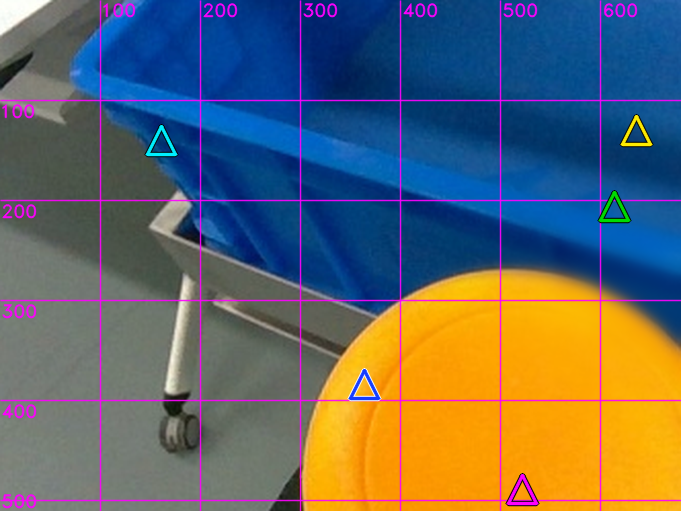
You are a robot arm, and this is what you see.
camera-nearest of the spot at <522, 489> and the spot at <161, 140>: the spot at <522, 489>
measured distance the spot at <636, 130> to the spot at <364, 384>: 48.2 cm
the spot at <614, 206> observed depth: 48.2 cm
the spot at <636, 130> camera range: 50.9 cm
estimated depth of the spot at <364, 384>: 7.4 cm
